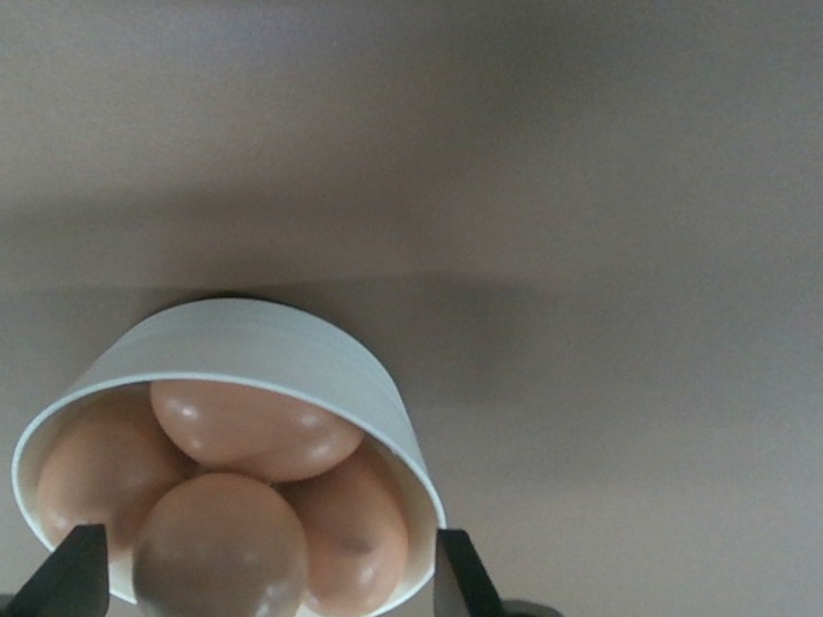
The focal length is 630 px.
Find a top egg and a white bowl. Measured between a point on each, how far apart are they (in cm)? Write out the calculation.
Top egg: pixel (222, 565), depth ≈ 14.0 cm
White bowl: pixel (265, 350), depth ≈ 15.2 cm
Offset across the image ≈ 4.8 cm
Depth offset = 15.2 - 14.0 = 1.2 cm
Distance = √(offset across the image² + depth offset²) = √(4.8² + 1.2²) = 4.9 cm
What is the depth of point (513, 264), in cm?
16.8
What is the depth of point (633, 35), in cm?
13.1
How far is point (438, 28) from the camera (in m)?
0.133
